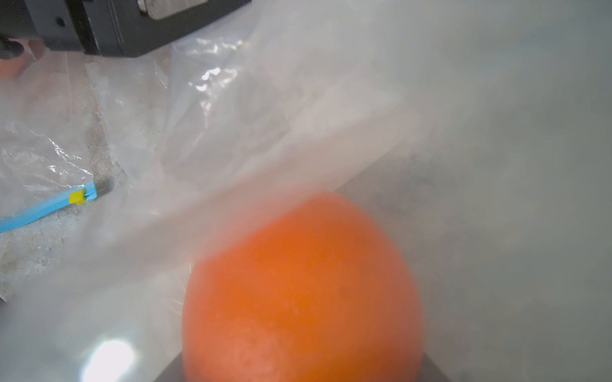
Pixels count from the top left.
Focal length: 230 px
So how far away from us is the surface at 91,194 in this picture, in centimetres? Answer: Approx. 20.8 centimetres
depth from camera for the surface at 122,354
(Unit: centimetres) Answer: Approx. 17.7 centimetres
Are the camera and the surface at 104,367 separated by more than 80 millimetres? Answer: Yep
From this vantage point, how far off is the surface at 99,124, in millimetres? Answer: Approx. 218 millimetres
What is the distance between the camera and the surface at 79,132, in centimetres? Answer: Approx. 22.5 centimetres
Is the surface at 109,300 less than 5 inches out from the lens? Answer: Nope
